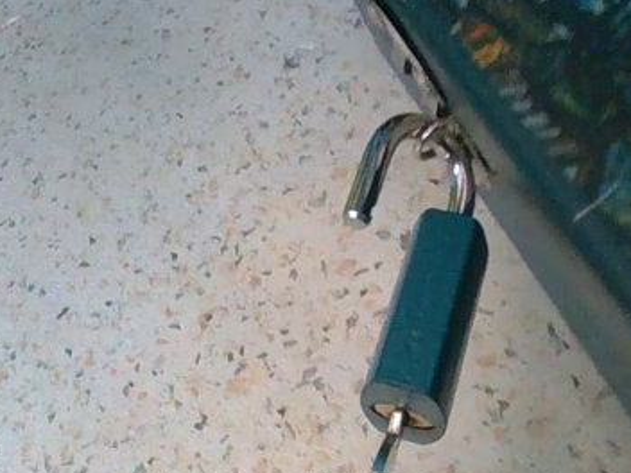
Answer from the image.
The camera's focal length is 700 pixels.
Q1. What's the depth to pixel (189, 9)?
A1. Looks like 234 millimeters.

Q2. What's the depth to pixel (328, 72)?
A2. Looks like 193 millimeters.

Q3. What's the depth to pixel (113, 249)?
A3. Looks like 196 millimeters.

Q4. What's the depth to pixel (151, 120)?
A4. Looks like 215 millimeters.

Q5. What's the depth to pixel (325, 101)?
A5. Looks like 188 millimeters.

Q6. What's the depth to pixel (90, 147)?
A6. Looks like 222 millimeters.

